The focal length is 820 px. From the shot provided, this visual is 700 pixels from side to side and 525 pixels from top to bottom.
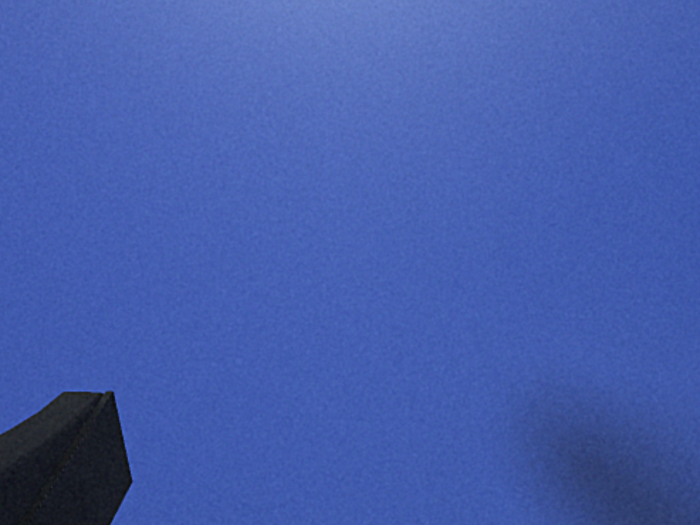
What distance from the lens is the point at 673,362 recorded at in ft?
0.621

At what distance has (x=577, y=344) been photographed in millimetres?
198

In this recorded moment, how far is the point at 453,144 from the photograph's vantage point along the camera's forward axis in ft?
0.646

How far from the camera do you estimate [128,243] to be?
244mm

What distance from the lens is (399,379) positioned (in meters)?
0.221

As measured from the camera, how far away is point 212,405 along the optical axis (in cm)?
24.9

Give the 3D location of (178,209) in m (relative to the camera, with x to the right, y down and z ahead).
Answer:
(-0.047, -0.015, 0.234)

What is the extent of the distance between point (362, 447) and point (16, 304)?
119 millimetres

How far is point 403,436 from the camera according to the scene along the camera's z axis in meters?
0.225

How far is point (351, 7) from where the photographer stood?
7.80 inches

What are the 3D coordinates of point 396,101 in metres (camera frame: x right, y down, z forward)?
(0.012, -0.039, 0.200)

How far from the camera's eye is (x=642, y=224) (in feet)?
0.603

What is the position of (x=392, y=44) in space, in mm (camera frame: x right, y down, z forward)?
(10, -52, 196)

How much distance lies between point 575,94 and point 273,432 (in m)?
0.129
